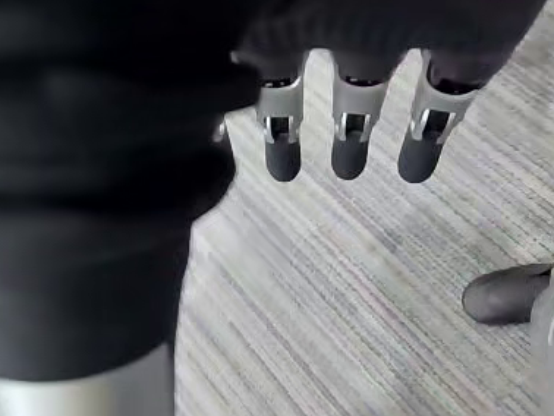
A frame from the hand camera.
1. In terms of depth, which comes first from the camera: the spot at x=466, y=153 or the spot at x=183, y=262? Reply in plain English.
The spot at x=183, y=262 is closer to the camera.
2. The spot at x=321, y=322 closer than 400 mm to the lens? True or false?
False.
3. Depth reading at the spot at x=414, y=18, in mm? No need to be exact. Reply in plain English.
Depth: 82 mm.
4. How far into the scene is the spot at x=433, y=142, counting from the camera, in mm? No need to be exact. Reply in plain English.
The depth is 169 mm.
